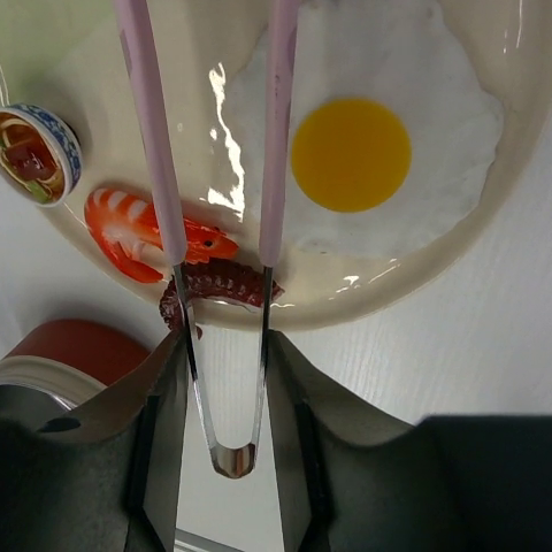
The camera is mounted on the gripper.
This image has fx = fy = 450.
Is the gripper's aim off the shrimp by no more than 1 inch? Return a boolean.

False

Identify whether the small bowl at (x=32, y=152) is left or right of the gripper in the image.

Left.

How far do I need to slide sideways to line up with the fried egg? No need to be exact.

2 inches to the right.

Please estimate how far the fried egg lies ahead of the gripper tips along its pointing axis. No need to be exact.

Approximately 2 inches.

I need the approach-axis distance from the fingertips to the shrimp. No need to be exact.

Approximately 2 inches.

